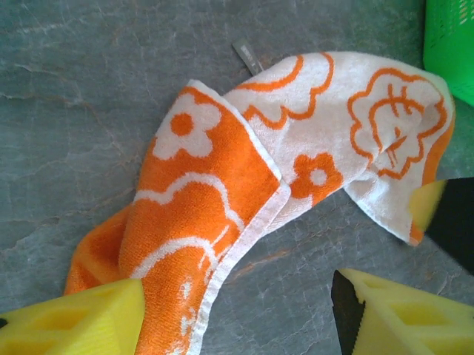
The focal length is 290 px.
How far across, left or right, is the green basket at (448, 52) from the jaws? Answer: Right: 234 millimeters
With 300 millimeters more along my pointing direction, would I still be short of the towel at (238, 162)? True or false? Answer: False
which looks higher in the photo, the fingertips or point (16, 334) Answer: The fingertips
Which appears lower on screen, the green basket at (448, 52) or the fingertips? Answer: The fingertips
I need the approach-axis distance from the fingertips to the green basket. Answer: Around 286 millimeters
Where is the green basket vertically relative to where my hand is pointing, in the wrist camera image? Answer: Up: 59 millimeters
